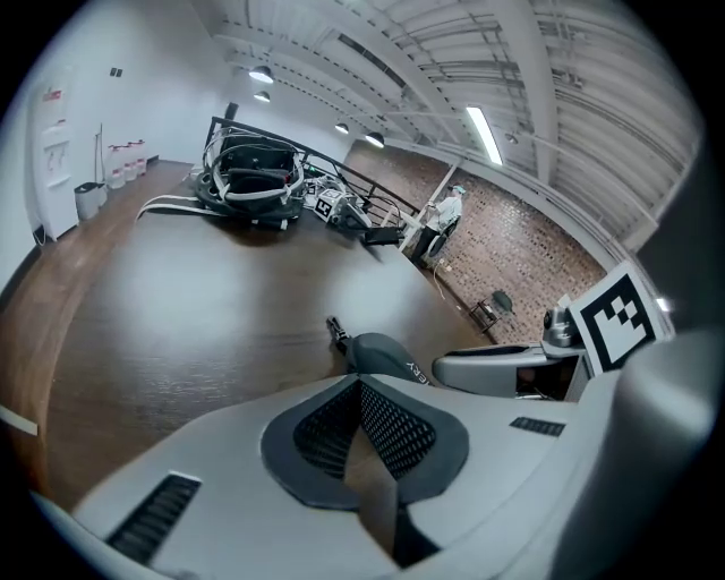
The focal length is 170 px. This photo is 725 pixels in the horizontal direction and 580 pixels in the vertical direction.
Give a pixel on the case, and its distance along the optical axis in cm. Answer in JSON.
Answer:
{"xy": [385, 355], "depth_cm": 17.5}

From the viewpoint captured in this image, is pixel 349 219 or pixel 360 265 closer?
pixel 360 265

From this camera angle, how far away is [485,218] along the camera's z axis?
9.051ft

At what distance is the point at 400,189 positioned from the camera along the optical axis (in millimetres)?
4271

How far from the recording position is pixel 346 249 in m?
0.449

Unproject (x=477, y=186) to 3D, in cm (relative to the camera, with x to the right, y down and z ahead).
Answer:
(249.9, -202.8, 283.5)

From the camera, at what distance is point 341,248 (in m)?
0.440

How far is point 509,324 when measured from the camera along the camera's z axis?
7.776ft

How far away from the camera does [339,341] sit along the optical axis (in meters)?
0.212

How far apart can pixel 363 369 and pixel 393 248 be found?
22.90 inches

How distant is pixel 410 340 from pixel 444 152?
481.6 cm

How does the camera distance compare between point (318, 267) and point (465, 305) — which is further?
point (465, 305)

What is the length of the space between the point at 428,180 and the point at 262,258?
4625mm

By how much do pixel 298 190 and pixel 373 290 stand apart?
0.326 m

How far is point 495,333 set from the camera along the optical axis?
2533mm

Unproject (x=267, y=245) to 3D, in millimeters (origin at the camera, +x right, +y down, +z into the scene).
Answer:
(-167, -73, 299)

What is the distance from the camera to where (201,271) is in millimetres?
183

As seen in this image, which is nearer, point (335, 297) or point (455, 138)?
point (335, 297)
